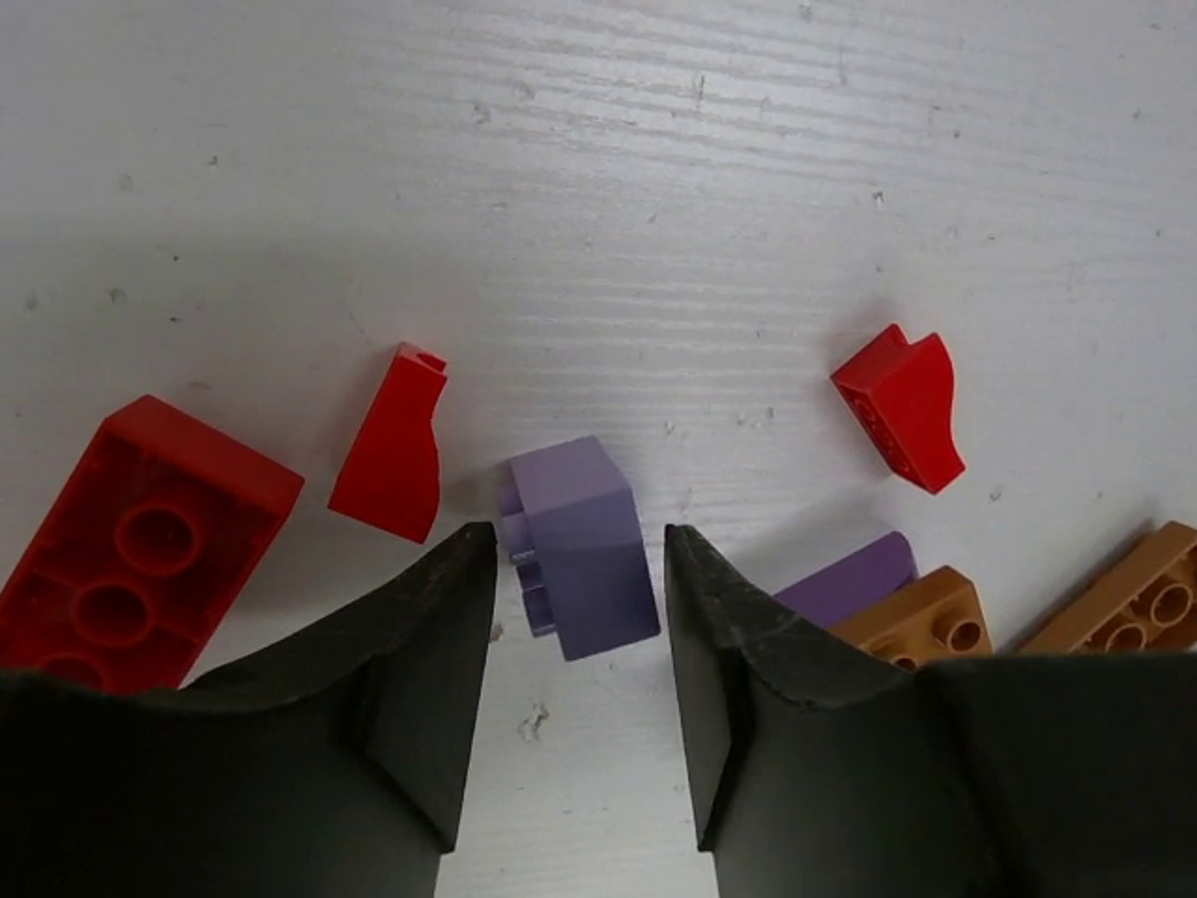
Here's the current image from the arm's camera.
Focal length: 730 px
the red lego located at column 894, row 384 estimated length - 0.03 metres
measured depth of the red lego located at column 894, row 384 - 0.15 metres
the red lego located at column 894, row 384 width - 0.02 metres
